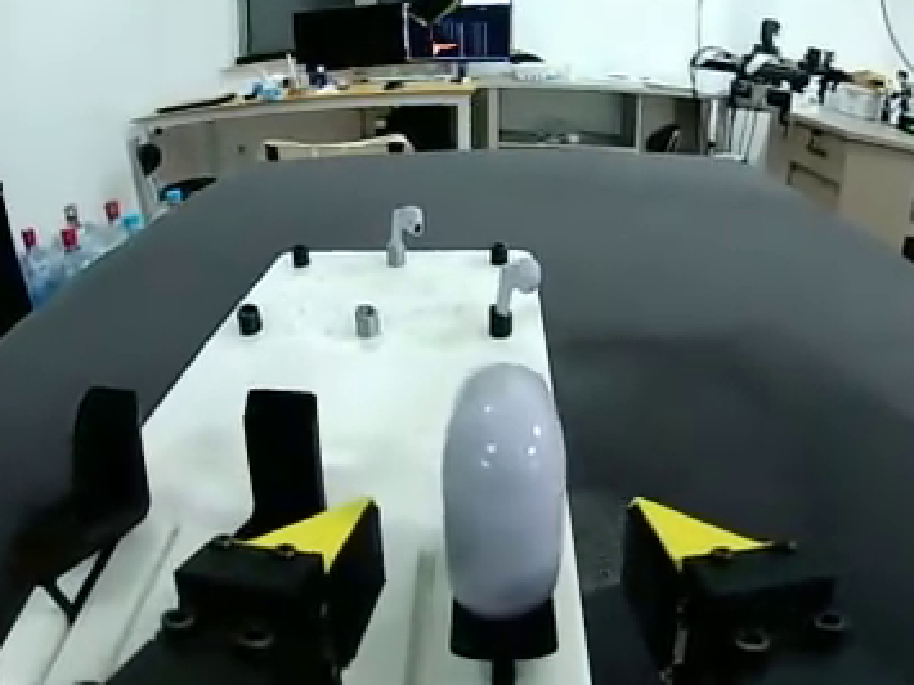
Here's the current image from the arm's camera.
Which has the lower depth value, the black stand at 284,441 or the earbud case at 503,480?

earbud case

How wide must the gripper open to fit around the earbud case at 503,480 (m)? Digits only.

0.022

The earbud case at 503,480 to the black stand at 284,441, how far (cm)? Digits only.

7.2

